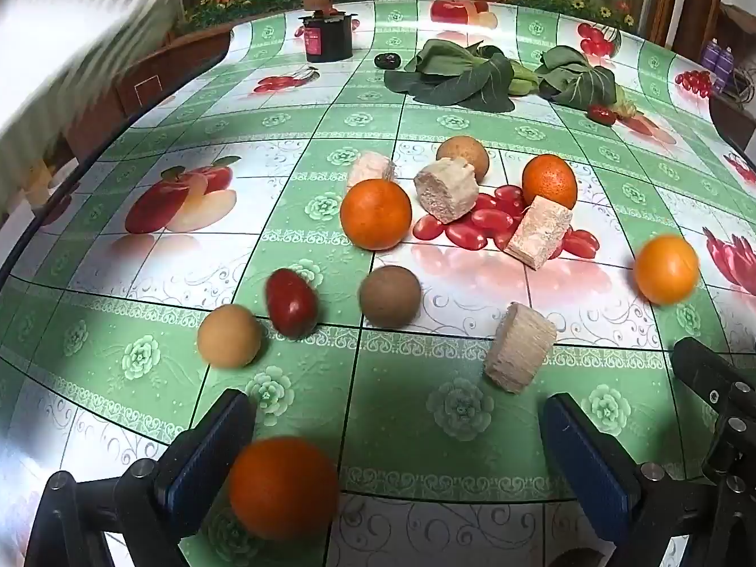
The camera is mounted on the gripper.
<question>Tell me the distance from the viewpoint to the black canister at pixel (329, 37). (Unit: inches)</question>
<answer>~12.1 in</answer>
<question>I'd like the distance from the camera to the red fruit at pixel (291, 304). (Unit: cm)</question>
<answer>~11.9 cm</answer>
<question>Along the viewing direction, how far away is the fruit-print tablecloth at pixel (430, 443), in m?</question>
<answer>~0.107 m</answer>
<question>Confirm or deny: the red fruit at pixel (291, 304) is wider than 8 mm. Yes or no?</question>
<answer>yes</answer>
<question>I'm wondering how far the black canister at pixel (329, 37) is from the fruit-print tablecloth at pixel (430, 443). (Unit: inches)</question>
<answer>~16.1 in</answer>
